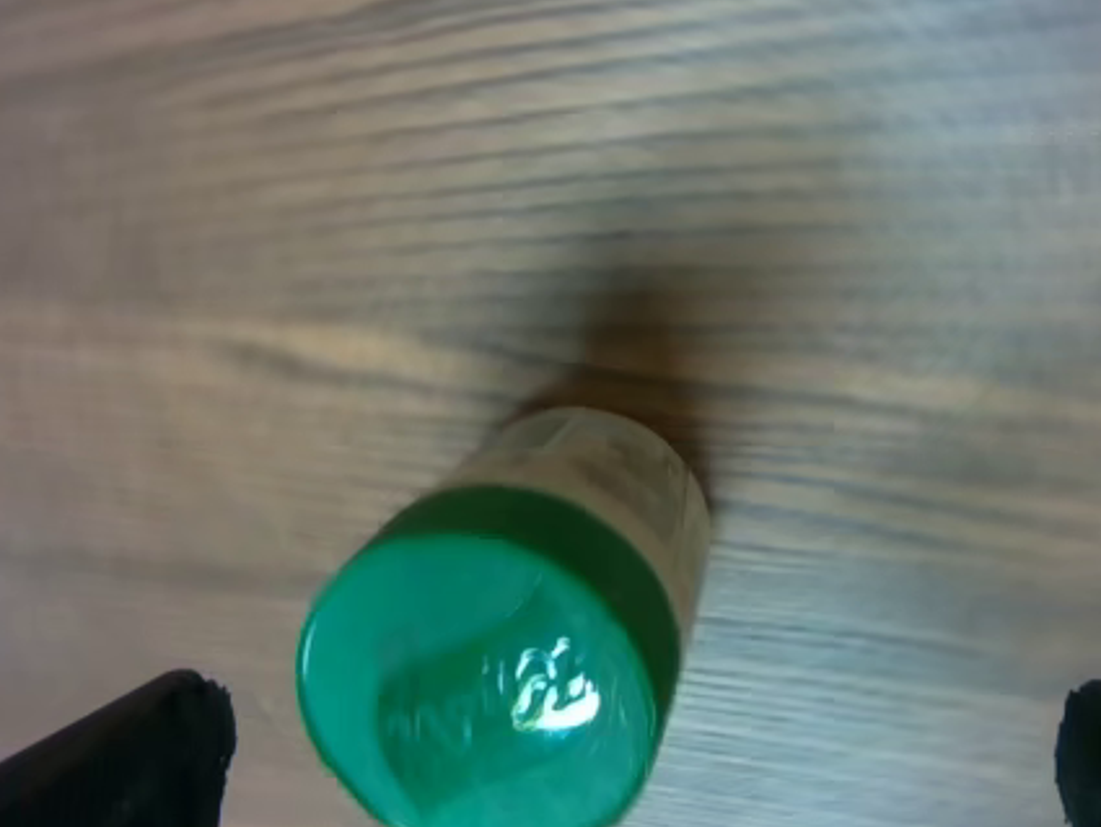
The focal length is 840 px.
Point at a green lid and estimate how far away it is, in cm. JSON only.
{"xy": [488, 662], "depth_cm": 13.2}
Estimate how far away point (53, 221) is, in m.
0.23
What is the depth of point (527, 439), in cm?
18.5
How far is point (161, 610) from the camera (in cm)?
25.4
